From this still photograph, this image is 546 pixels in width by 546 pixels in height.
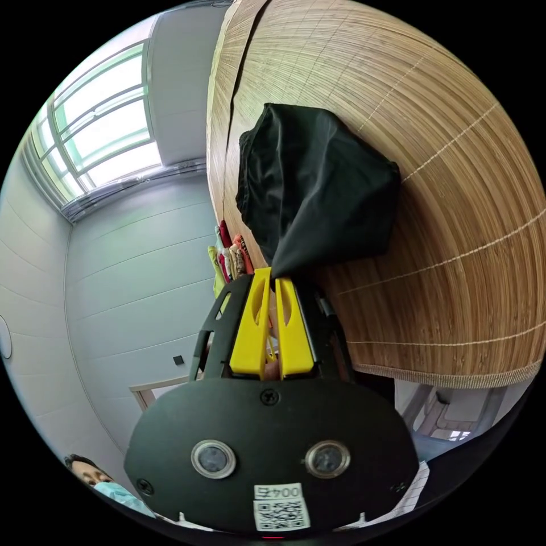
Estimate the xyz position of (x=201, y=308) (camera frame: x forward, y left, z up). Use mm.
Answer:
(1624, 801, -341)

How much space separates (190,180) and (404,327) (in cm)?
263.9

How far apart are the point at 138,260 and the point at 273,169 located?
2057mm

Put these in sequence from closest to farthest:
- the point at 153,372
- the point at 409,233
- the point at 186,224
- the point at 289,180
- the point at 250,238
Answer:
1. the point at 409,233
2. the point at 289,180
3. the point at 250,238
4. the point at 153,372
5. the point at 186,224

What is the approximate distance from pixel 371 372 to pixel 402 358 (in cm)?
5.6

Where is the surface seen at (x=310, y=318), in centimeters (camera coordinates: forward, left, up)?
(7.9, -1.9, -2.1)

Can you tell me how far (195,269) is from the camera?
5.541 feet

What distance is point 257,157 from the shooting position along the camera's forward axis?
0.709 ft

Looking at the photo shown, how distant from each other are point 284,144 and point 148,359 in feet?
6.916

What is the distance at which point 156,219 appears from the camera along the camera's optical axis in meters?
1.635

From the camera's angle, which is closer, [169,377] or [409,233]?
[409,233]

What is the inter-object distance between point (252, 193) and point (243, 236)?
34.3 cm

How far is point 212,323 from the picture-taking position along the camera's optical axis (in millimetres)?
77

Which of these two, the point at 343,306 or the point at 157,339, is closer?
the point at 343,306

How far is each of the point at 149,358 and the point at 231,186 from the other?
6.211 ft

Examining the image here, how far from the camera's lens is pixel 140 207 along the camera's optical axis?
5.207ft

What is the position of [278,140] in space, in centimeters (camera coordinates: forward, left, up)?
(17.8, -0.6, 19.6)

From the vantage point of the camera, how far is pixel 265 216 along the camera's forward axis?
0.305 m

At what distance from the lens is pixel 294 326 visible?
7.6 centimetres

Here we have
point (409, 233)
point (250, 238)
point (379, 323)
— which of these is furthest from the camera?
point (250, 238)

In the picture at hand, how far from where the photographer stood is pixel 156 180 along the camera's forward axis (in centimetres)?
158.9

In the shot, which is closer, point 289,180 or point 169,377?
point 289,180

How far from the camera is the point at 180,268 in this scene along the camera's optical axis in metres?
1.634
